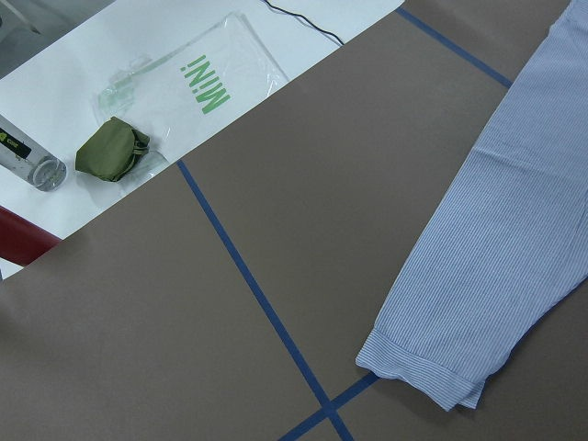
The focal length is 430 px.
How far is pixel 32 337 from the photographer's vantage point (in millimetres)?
558

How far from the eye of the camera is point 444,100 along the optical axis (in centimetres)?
54.9

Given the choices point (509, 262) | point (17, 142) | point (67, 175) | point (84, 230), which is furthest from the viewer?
point (67, 175)

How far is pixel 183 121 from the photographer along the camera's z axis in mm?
808

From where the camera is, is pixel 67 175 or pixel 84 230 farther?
pixel 67 175

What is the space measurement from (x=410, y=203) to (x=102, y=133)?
594 mm

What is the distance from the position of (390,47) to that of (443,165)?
8.50 inches

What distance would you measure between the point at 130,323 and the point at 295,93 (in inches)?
15.23

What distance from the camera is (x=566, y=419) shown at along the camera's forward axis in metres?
0.369

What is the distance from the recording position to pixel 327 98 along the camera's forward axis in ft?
1.975

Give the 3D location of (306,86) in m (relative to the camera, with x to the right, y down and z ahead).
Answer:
(0.017, -0.199, 0.623)

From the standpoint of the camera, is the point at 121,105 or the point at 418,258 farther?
the point at 121,105

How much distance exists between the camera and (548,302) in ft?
1.347

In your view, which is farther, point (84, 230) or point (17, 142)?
point (17, 142)

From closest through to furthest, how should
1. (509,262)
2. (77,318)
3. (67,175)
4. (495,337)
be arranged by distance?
(495,337) < (509,262) < (77,318) < (67,175)

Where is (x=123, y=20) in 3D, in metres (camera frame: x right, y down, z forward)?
(-0.407, -0.482, 1.015)

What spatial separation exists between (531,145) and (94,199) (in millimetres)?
700

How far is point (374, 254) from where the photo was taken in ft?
1.582

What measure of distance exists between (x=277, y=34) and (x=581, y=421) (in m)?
0.783

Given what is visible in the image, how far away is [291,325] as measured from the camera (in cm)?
47.2

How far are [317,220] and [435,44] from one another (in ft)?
1.005

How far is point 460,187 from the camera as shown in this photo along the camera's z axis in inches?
19.26

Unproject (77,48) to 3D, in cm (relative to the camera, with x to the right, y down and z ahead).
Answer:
(-51.8, -41.8, 101.7)
